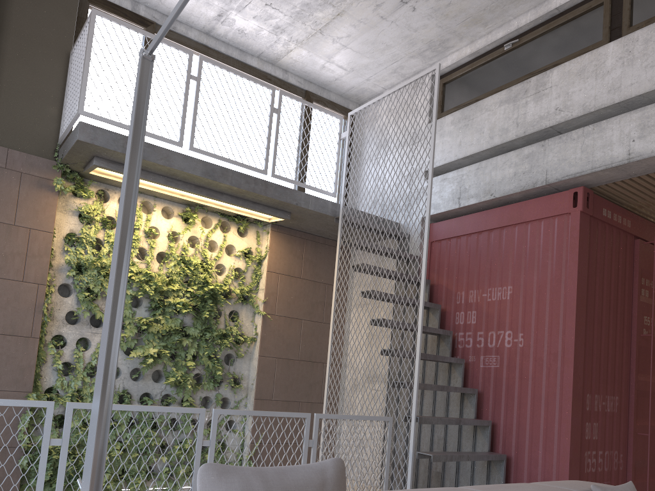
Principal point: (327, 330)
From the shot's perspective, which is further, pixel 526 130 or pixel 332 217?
pixel 332 217

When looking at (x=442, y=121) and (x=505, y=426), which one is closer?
(x=505, y=426)

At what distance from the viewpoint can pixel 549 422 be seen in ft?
16.4

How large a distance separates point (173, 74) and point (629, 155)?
470 centimetres

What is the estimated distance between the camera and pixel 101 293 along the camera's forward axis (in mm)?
5685

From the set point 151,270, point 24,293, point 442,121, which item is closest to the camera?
point 24,293

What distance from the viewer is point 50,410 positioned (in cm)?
337

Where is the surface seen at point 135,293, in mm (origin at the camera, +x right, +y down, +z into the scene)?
(-1997, -383, 5827)

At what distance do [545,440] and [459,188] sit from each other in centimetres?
278

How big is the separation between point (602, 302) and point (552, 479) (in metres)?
1.70

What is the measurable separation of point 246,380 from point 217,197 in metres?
2.16

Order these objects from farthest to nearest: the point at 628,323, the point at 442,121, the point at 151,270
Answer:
the point at 442,121 → the point at 151,270 → the point at 628,323

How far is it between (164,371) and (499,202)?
3953 mm

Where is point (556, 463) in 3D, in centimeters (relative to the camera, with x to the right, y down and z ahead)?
(200, 117, 491)

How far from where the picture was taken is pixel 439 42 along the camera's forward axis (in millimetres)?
6243

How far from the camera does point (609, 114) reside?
493cm

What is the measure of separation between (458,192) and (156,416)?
4.04 metres

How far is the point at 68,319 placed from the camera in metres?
5.68

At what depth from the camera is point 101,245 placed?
5.78 m

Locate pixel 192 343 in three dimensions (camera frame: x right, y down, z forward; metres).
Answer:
(-1.49, 0.15, 6.20)

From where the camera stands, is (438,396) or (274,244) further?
(274,244)

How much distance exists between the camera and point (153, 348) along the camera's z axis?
231 inches

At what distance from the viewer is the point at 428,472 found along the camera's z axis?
5905mm
